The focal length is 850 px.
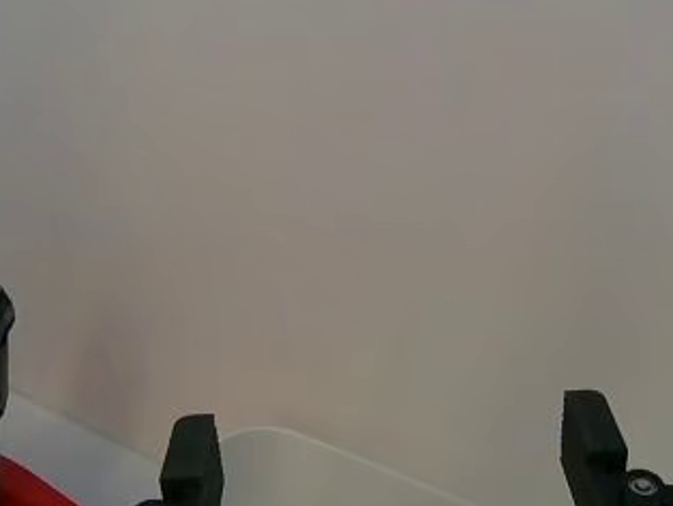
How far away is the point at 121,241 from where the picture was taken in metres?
0.445

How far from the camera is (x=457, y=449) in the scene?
419 mm

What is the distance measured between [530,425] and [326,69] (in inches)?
7.36

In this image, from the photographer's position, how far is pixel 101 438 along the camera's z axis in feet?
1.709

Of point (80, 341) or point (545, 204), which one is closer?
point (545, 204)

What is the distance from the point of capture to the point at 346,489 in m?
0.394

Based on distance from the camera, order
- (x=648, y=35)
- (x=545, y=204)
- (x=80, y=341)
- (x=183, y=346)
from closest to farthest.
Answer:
(x=648, y=35)
(x=545, y=204)
(x=183, y=346)
(x=80, y=341)

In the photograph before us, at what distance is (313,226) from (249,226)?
3.5 cm

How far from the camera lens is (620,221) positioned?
1.082ft

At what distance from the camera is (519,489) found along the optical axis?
41.5 cm

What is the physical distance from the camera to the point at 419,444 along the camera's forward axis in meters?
0.427

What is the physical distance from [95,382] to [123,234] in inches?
4.28

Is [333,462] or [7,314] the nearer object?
[7,314]

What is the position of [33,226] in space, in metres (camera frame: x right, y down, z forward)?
(-0.165, -0.015, 0.466)

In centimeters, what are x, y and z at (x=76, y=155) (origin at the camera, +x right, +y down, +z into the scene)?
(-13.2, -5.0, 43.0)

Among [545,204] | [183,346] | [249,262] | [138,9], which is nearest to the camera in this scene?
[545,204]

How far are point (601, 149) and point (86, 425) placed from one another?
355 mm

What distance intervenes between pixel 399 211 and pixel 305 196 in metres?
0.046

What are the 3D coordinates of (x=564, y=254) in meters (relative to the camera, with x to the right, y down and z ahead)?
(0.094, 0.000, 0.346)

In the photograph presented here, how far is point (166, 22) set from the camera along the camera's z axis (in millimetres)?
372

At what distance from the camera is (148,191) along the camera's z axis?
1.382ft

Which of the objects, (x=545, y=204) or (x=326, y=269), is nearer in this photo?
(x=545, y=204)
